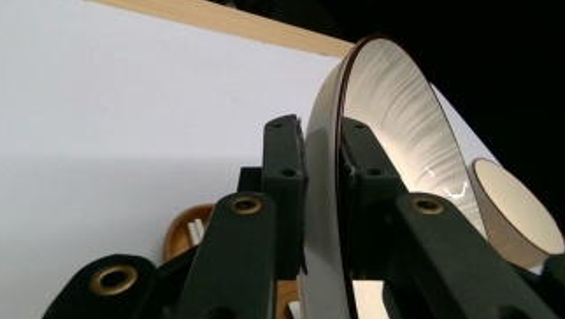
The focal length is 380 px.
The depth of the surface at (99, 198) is 22 cm.
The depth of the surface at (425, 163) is 20 cm.
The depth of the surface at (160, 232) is 23 cm.
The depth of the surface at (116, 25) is 34 cm.
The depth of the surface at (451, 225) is 7 cm.
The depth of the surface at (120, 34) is 33 cm.
